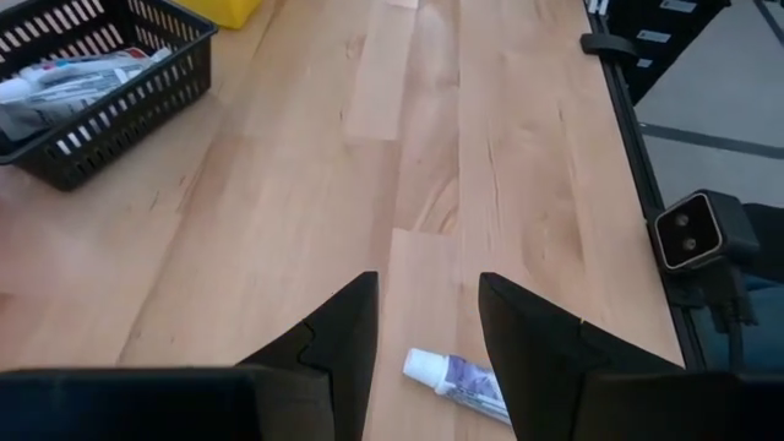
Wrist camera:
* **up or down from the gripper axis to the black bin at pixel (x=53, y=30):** up
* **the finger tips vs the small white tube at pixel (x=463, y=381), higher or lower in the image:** higher
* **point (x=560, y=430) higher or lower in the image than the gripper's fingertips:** lower
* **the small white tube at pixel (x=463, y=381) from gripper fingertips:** 11.8 centimeters
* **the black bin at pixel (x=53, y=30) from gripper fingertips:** 34.1 centimeters
